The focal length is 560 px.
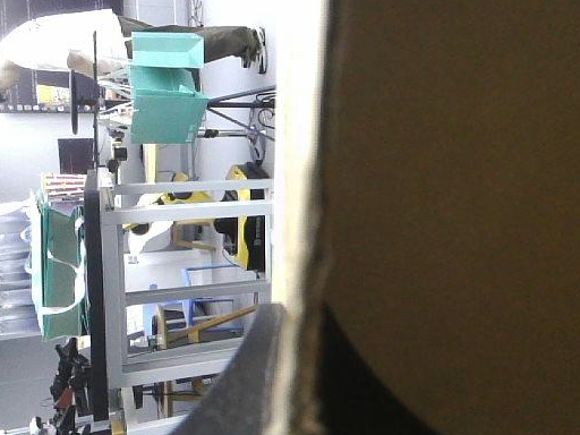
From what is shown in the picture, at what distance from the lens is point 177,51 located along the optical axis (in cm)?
302.8

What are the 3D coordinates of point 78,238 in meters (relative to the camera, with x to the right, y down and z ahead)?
(-0.790, 0.078, 2.110)

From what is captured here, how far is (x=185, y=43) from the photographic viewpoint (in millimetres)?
3024

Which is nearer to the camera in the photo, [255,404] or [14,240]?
[255,404]

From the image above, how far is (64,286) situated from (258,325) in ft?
7.128

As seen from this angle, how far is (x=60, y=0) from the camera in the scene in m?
5.557

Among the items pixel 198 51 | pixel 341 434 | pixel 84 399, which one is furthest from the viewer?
pixel 198 51

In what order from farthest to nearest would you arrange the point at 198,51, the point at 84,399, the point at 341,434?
the point at 198,51
the point at 84,399
the point at 341,434

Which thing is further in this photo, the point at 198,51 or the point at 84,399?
the point at 198,51

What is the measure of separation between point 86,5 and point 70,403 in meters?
4.647

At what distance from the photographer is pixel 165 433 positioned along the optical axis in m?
2.166

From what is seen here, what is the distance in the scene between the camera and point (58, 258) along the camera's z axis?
6.842ft

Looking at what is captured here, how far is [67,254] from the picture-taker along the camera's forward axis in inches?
82.75

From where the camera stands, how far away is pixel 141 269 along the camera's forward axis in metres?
5.893

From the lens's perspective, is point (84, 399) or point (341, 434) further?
point (84, 399)

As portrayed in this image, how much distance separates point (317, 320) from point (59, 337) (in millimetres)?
2225

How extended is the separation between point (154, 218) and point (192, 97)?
1.183 m

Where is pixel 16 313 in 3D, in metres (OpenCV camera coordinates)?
(-1.254, 0.438, 2.609)

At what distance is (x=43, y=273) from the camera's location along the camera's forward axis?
206.6cm

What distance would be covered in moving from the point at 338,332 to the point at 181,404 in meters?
3.789

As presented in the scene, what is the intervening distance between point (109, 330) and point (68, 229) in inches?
15.94

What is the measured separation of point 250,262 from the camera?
405.0cm

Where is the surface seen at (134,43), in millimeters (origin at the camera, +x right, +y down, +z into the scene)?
(-839, -939, 2996)
